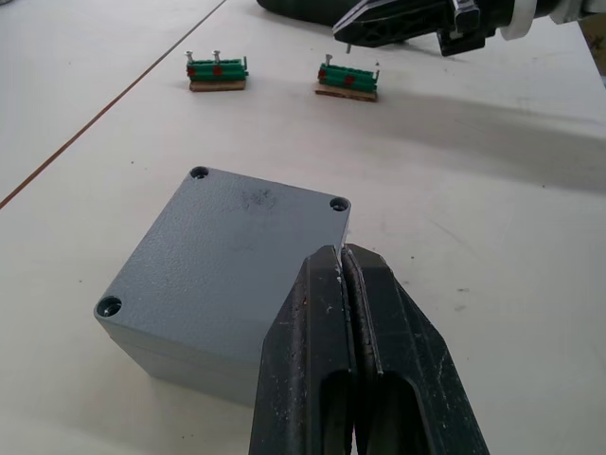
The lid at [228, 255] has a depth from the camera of 13.4 centimeters.
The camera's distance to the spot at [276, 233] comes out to 14.1 centimeters.
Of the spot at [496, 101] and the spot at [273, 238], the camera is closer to the spot at [273, 238].
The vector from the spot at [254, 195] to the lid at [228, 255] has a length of 3.1 centimeters.
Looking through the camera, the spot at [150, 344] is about 12.1 centimeters away.
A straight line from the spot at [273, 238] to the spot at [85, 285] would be 10.8 centimeters long.
